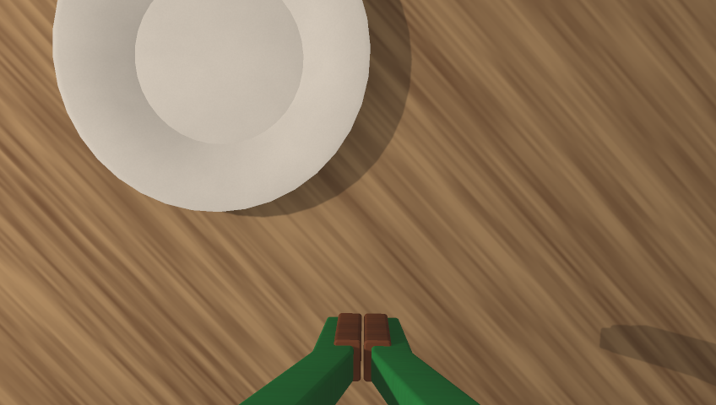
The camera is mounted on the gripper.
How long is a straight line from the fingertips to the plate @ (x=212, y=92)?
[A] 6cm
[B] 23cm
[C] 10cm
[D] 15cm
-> D
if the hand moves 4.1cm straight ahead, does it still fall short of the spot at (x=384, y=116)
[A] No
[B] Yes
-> B
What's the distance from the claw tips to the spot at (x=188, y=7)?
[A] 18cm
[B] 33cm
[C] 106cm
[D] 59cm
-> A
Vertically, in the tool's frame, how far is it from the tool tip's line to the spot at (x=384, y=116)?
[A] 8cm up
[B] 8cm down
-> A
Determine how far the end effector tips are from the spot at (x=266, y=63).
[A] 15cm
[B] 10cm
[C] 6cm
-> A
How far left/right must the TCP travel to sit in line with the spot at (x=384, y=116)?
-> 1cm right
